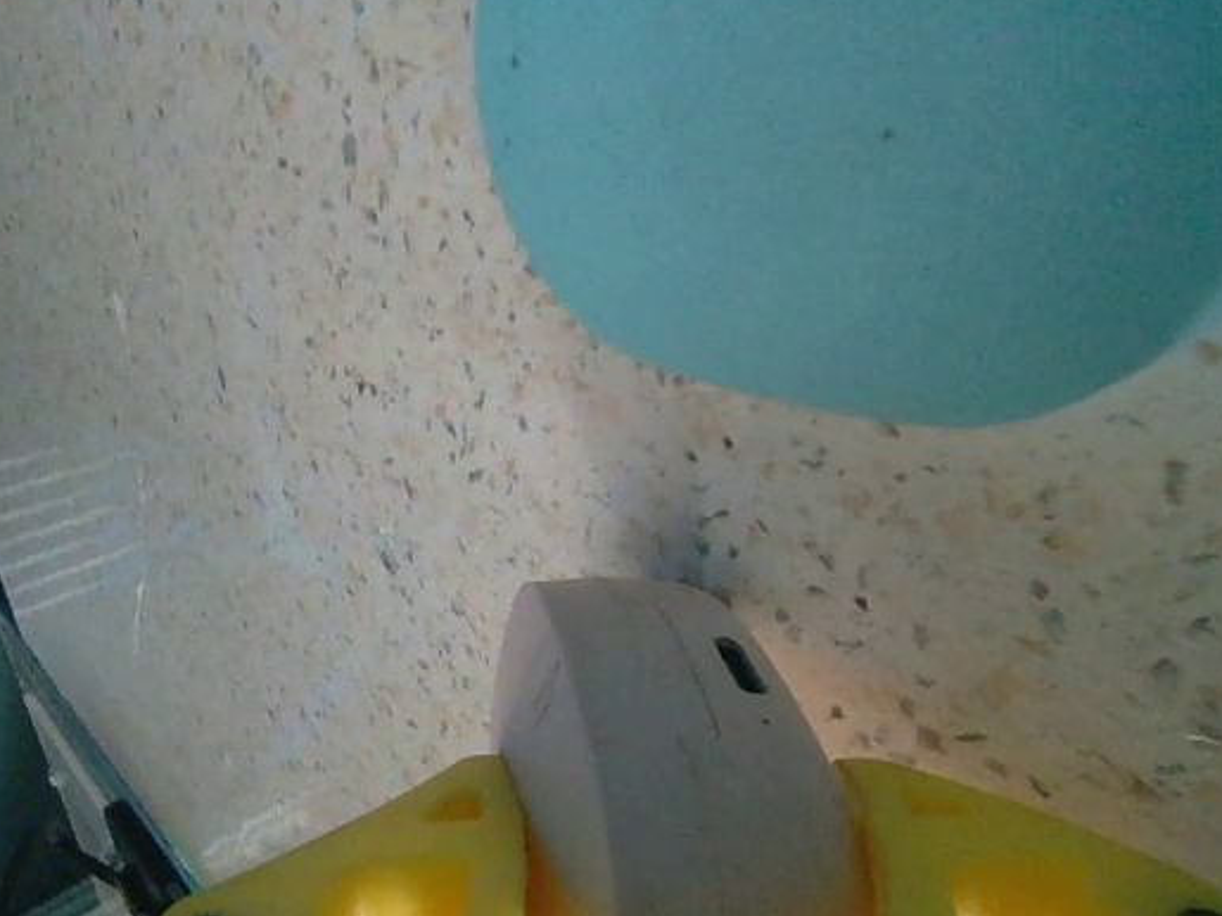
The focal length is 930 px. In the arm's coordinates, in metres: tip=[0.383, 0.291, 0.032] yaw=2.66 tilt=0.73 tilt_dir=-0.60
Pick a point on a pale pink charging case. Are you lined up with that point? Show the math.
Pale pink charging case: at (672, 793)
Where the gripper would land if it went straight down: (817, 719)
Gap right in the picture ≈ 0.007 m (measured parallel to the ground, though from here the point appears left of the landing spot)
Gap up in the picture ≈ 0.015 m (measured parallel to the ground, though from here the point appears below the landing spot)
Picture right, in the arm's axes = (cos(yaw), sin(yaw)) = (cos(2.66), sin(2.66)) = (-0.886, 0.463)
Picture up, in the arm's axes = (-sin(yaw), cos(yaw)) = (-0.463, -0.886)
Move = gap right × picture right + gap up × picture up = 0.007 × (-0.886, 0.463) + 0.015 × (-0.463, -0.886) = (-0.013, -0.010) m
Goal = tip + move = (0.383, 0.291) + (-0.013, -0.010) = (0.370, 0.281) m
Length of the move = √((-0.013)² + (-0.010)²) = 0.016 m
Lined up (within 0.02 m)? 0.016 < 0.02, so yes
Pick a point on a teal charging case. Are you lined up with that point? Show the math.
Teal charging case: at (921, 129)
Where the gripper would land if it went straight down: (817, 719)
Gap right in the picture ≈ 0.023 m
Gap up in the picture ≈ 0.065 m
Picture right, in the arm's axes = (cos(yaw), sin(yaw)) = (cos(2.66), sin(2.66)) = (-0.886, 0.463)
Picture up, in the arm's axes = (-sin(yaw), cos(yaw)) = (-0.463, -0.886)
Move = gap right × picture right + gap up × picture up = 0.023 × (-0.886, 0.463) + 0.065 × (-0.463, -0.886) = (-0.050, -0.047) m
Goal = tip + move = (0.383, 0.291) + (-0.050, -0.047) = (0.333, 0.244) m
Length of the move = √((-0.050)² + (-0.047)²) = 0.069 m
Lined up (within 0.02 m)? 0.069 ≥ 0.02, so no
